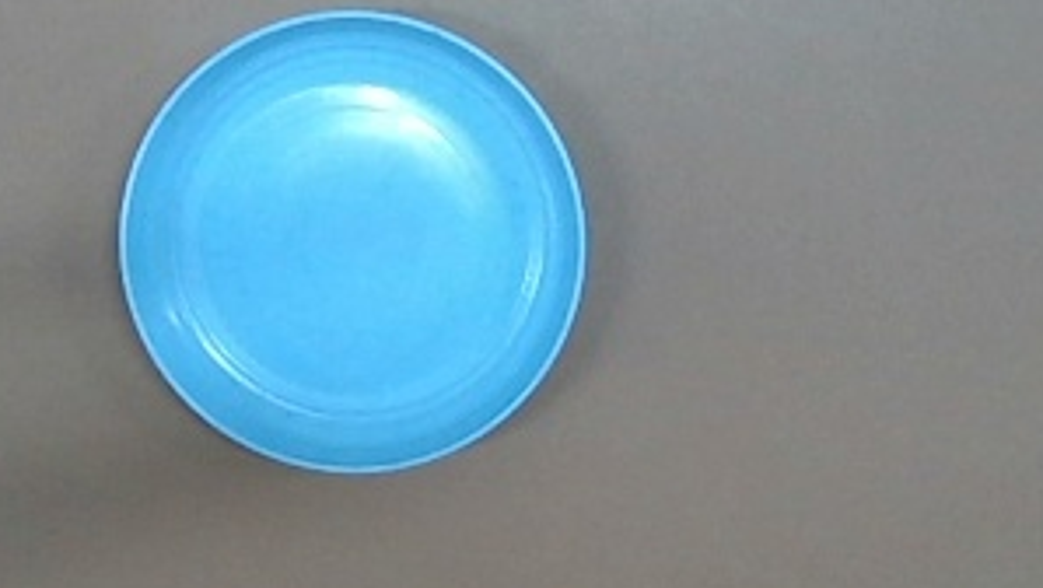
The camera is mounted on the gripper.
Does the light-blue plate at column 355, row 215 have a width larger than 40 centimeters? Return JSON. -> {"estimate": false}
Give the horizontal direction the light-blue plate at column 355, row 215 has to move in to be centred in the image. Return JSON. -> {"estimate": "right"}
